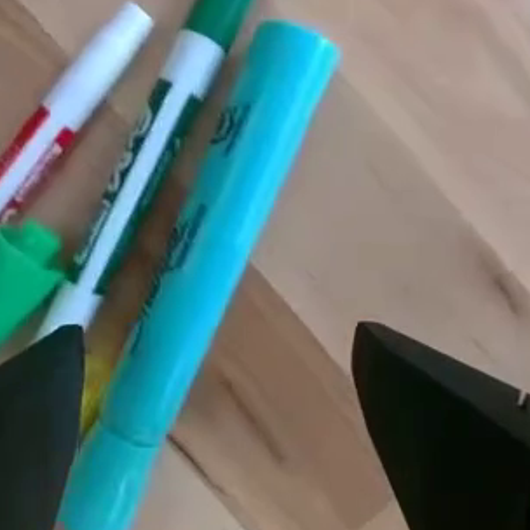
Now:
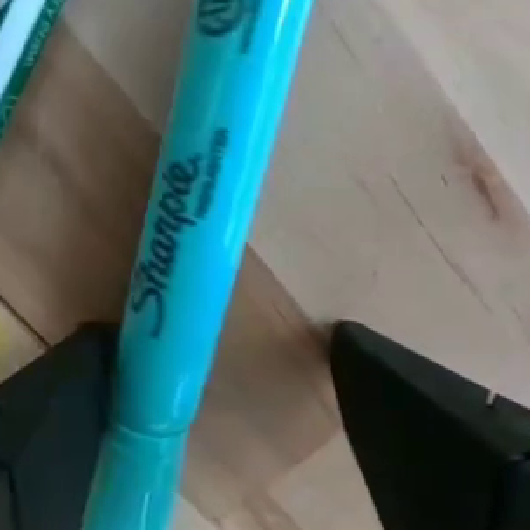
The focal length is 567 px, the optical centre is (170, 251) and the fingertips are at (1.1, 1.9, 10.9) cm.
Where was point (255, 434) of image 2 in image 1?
[327, 500]
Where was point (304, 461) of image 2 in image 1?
[368, 522]
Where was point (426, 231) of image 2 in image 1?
[460, 323]
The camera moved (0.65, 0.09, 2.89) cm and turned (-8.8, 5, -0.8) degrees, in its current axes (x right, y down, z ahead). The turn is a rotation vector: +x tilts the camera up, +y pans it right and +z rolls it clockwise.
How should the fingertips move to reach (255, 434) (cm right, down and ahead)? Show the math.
Same point in image 1: (327, 500)
Lens distortion: small
With the camera's turn undone = (327, 500) rotated by (8.8, -5, 0.8) degrees = (265, 400)
Disparity in y = 400 - 434 = -34 px
Pixels from centre = 400 - 251 = 149 px
Depth = (focal length * move down - pixels from centre * move ahead) / disparity = (567 * 0.09 - 149 * 2.89) / (-34) = (51.03 - 430.61) / (-34) = -379.58 / (-34) = 11.2 cm
Right of the camera = (x - centre x) * depth / focal length = (255 - 170) * 11.2 / 567 = 1.7 cm
Down from the camera = (y - centre y) * depth / focal length = (434 - 251) * 11.2 / 567 = 3.6 cm
From the fingertips = (right, down, depth) - fingertips = (1.7, 3.6, 11.2) - (1.1, 1.9, 10.9) = (0.6, 1.7, 0.3) cm
Between the fingers? maybe
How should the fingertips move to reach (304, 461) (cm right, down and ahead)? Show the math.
Same point in image 1: (368, 522)
Lens distortion: small
With the camera's turn undone = (368, 522) rotated by (8.8, -5, 0.8) degrees = (301, 419)
Disparity in y = 419 - 461 = -42 px
Pixels from centre = 419 - 251 = 168 px
Depth = (focal length * move down - pixels from centre * move ahead) / disparity = (567 * 0.09 - 168 * 2.89) / (-42) = (51.03 - 485.52) / (-42) = -434.49 / (-42) = 10.3 cm
Right of the camera = (x - centre x) * depth / focal length = (304 - 170) * 10.3 / 567 = 2.4 cm
Down from the camera = (y - centre y) * depth / focal length = (461 - 251) * 10.3 / 567 = 3.8 cm
From the fingertips = (right, down, depth) - fingertips = (2.4, 3.8, 10.3) - (1.1, 1.9, 10.9) = (1.3, 1.9, -0.6) cm
Between the fingers? maybe
